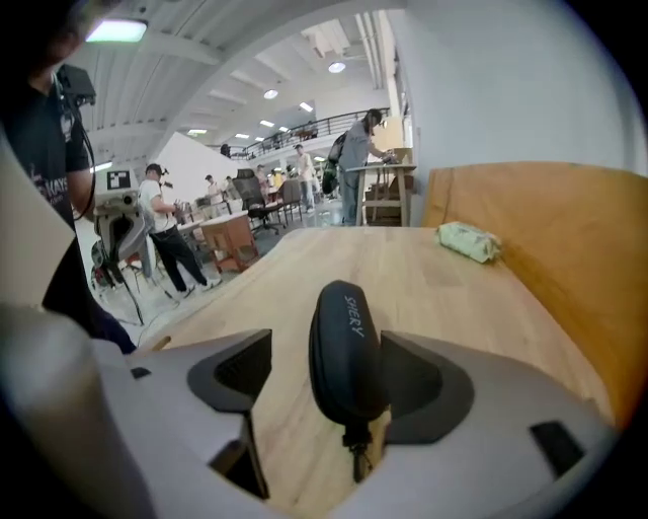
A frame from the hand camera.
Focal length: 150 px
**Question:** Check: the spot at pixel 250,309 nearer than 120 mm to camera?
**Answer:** No.

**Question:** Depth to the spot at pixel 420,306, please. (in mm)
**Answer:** 224 mm.

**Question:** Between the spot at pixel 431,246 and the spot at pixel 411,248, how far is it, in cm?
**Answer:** 6.7 cm.

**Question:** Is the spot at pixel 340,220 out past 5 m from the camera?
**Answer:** No.

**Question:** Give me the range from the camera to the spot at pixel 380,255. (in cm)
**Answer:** 39.7 cm.

